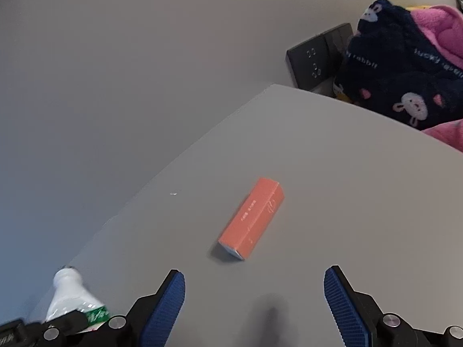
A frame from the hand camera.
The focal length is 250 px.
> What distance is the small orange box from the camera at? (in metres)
About 0.185 meters from the camera.
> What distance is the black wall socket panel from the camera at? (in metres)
About 0.342 meters from the camera.
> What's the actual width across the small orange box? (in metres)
About 0.027 meters across.
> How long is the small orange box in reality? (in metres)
I'd put the small orange box at 0.068 meters.
